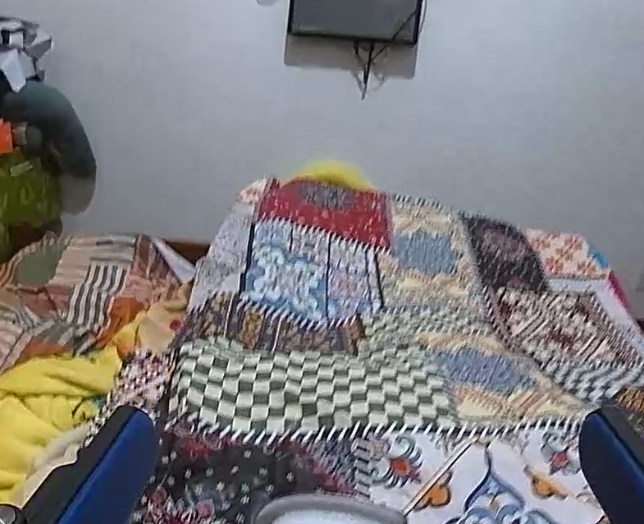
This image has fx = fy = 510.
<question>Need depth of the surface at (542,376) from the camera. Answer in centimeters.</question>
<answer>Close to 57.1 centimeters.</answer>
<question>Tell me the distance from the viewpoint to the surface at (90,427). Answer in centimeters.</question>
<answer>I'd estimate 39.3 centimeters.</answer>
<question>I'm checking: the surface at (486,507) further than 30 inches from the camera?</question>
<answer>No.</answer>
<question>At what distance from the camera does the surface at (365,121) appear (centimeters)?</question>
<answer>About 158.5 centimeters from the camera.</answer>
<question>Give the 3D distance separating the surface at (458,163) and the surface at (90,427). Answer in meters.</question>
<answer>Close to 1.455 meters.</answer>
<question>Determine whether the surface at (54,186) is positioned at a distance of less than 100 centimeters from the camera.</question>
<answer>No.</answer>
